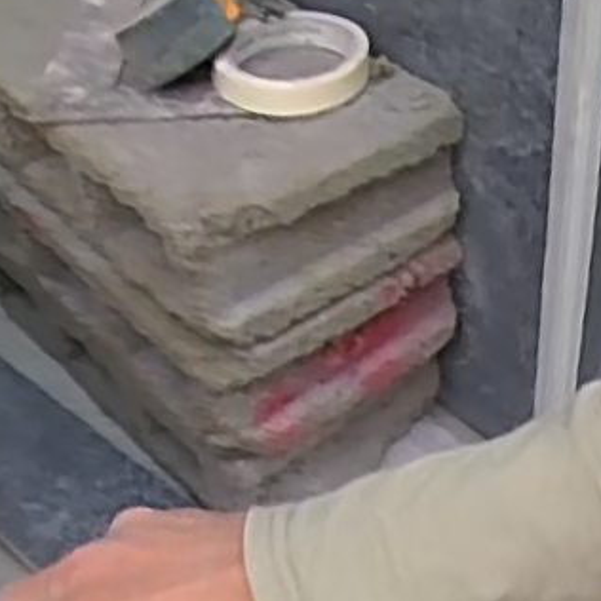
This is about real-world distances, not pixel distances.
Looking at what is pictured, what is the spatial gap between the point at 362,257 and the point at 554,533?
1.382 feet

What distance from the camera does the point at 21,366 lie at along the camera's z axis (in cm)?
101.5

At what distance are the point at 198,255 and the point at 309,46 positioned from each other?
0.193 meters

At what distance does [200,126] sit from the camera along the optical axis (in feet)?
2.402

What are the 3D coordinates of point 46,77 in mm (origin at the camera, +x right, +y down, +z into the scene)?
(-165, -144, 788)

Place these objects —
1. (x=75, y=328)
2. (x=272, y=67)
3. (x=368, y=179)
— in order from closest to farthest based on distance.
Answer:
1. (x=368, y=179)
2. (x=272, y=67)
3. (x=75, y=328)

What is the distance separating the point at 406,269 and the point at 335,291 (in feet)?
0.191

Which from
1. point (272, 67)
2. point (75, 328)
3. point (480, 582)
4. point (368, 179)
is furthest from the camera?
point (75, 328)

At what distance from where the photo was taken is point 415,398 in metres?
0.885

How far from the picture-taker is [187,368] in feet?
2.401

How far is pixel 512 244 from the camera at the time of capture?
75.7cm

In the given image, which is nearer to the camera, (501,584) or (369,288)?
(501,584)

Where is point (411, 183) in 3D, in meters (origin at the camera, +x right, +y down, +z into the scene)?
(0.070, -0.073, 0.747)

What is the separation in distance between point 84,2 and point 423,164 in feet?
0.939

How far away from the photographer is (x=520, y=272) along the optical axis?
0.766 meters

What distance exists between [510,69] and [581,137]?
0.197 ft

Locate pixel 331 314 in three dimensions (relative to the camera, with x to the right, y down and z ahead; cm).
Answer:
(2.0, 0.9, 74.0)

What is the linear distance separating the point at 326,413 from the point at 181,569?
0.445 metres

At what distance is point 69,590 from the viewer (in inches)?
14.02

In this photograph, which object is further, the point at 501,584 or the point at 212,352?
the point at 212,352

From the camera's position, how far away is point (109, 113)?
74.2 cm

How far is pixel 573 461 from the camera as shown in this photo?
33.9 cm

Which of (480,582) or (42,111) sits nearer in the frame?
(480,582)
